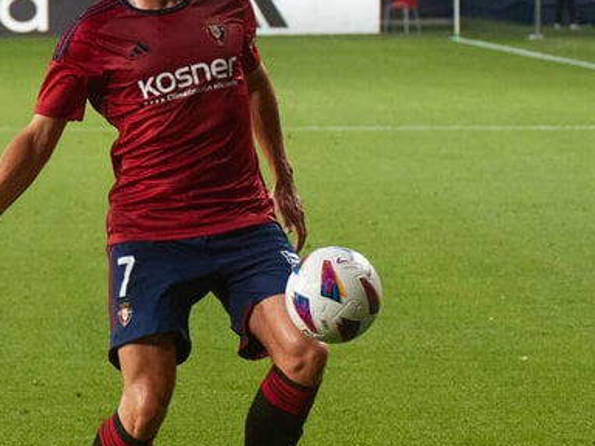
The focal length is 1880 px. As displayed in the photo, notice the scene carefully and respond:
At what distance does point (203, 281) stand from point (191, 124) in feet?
1.55

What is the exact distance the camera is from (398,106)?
64.4 ft

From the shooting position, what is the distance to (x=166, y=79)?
5574 mm

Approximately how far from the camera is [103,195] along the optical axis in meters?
13.5

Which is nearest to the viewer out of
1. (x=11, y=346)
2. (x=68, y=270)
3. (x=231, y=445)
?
(x=231, y=445)

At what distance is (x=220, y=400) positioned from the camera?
7615 mm

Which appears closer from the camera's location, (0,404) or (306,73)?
(0,404)

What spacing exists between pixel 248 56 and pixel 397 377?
255 centimetres

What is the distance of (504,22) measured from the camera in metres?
35.3

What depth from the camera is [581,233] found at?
462 inches

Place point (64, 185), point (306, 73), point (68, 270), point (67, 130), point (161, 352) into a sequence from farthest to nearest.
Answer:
point (306, 73) → point (67, 130) → point (64, 185) → point (68, 270) → point (161, 352)

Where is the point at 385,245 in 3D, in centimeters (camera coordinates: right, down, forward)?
(52, 13, 1128)

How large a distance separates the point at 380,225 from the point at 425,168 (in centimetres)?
291

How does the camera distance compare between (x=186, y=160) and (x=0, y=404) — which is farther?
(x=0, y=404)

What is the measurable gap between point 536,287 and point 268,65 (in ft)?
47.3

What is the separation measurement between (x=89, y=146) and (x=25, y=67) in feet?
25.7

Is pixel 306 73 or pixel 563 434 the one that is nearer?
pixel 563 434

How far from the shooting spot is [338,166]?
14890 mm

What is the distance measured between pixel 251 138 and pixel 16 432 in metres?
1.87

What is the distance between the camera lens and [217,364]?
8275 mm

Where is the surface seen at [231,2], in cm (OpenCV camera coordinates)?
(-20, -68, 578)

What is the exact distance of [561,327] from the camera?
9002mm

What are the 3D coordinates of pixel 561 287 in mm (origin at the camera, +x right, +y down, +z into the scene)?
(1393, 338, 10041)
